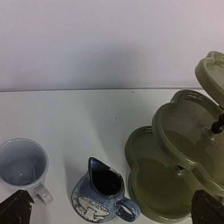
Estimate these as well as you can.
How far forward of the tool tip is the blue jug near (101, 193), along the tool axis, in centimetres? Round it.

Around 12 centimetres forward.

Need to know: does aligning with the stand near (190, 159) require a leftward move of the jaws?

No

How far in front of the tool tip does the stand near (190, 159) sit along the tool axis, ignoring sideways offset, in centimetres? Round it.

Around 14 centimetres to go.

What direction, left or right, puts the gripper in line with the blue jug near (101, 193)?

I'm going with left.

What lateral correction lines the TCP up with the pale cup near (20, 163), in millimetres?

Maybe 155 millimetres to the left.

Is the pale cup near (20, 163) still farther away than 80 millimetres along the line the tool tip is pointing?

Yes

